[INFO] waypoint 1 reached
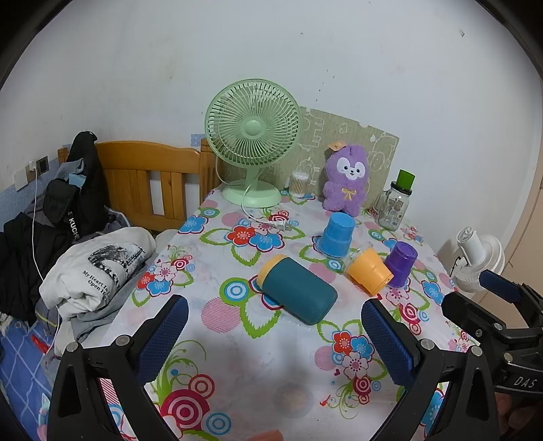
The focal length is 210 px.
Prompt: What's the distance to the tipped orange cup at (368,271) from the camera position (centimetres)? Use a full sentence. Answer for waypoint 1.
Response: The depth of the tipped orange cup at (368,271) is 33.0 centimetres.

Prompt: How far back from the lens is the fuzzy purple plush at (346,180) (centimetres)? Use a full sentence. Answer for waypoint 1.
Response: The distance from the camera to the fuzzy purple plush at (346,180) is 56.4 centimetres.

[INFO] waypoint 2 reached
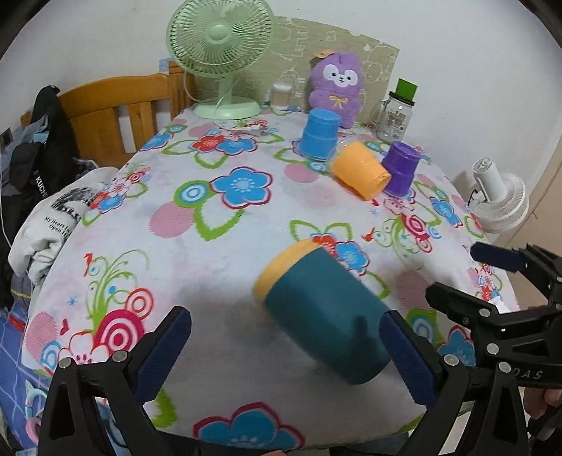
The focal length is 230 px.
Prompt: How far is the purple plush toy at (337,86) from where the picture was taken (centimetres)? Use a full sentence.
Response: The z-distance from the camera to the purple plush toy at (337,86) is 47.8 centimetres.

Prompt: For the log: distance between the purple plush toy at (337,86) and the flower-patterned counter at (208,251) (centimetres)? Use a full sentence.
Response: The actual distance between the purple plush toy at (337,86) and the flower-patterned counter at (208,251) is close to 50.9 centimetres.

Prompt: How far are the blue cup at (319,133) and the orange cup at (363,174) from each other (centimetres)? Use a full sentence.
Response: The estimated distance from the orange cup at (363,174) to the blue cup at (319,133) is 10.8 centimetres.

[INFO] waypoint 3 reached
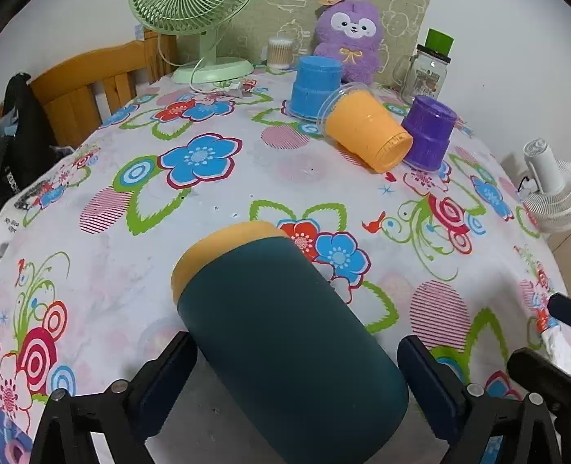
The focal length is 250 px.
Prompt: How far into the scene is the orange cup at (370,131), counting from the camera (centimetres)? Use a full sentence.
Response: The scene depth at the orange cup at (370,131) is 21.3 centimetres.

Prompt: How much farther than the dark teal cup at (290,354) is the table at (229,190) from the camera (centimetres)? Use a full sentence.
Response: From the camera, the table at (229,190) is more distant than the dark teal cup at (290,354) by 12.9 centimetres.

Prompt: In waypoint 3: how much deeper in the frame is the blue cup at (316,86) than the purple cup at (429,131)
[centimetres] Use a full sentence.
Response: The camera's distance to the blue cup at (316,86) is greater than its distance to the purple cup at (429,131) by 3.8 centimetres.

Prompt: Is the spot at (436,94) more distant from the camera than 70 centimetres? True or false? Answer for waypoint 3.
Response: false

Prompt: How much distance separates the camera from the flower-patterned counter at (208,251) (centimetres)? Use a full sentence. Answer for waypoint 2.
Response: Along the camera's viewing axis, the flower-patterned counter at (208,251) is 21.9 centimetres out.

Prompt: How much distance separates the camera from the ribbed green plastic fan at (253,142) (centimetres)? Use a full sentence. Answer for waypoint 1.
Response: From the lens, the ribbed green plastic fan at (253,142) is about 42.2 centimetres away.

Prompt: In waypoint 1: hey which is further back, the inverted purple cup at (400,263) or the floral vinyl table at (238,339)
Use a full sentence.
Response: Of the inverted purple cup at (400,263) and the floral vinyl table at (238,339), the one farther from the camera is the inverted purple cup.

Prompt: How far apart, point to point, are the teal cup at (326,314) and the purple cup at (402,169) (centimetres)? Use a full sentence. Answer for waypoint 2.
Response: As the crow flies, the teal cup at (326,314) to the purple cup at (402,169) is 28.0 centimetres.

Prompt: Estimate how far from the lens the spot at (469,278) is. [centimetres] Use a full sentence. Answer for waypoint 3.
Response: From the lens, the spot at (469,278) is about 16.9 centimetres away.

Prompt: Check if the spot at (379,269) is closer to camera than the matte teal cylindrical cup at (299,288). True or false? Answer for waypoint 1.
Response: false

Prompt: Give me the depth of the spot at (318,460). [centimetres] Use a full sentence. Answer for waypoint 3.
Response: From the look of it, the spot at (318,460) is 5.8 centimetres from the camera.

